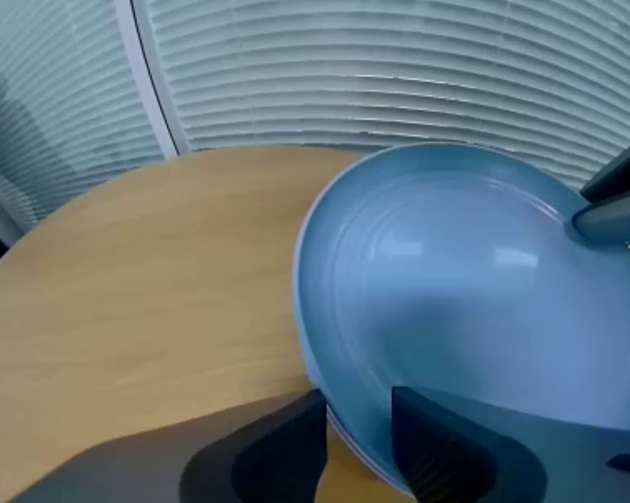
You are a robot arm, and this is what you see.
Report the depth value at the point at x=582, y=303.
11.5 centimetres.
the depth at the point at x=347, y=323?
12.8 centimetres.
For this image, determine the depth of the point at x=269, y=252.
23.8 centimetres.
Where along the depth axis is the point at x=362, y=255, counting from the camera?
14.5 centimetres.
Tell me which of the point at x=280, y=179 and the point at x=465, y=265 sits nearer to the lens.
The point at x=465, y=265.
Checking: how far is the point at x=279, y=60 from my camera right now?
35.4 centimetres.
